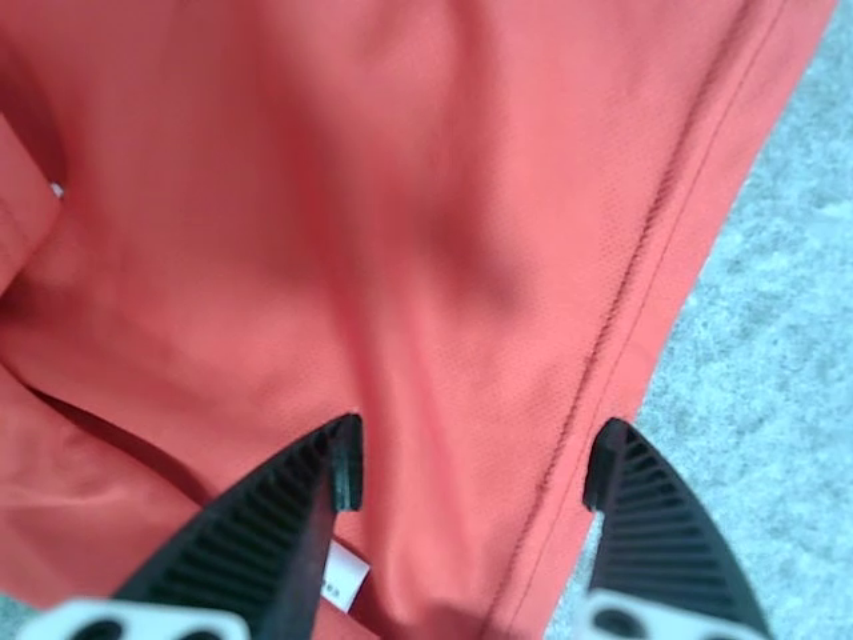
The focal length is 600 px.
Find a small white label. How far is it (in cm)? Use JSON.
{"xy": [344, 570], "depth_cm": 16.8}
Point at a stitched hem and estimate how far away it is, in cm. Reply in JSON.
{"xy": [653, 239], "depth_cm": 15.6}
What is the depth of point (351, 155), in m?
0.153
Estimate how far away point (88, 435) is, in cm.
16.3
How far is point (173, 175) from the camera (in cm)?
15.4
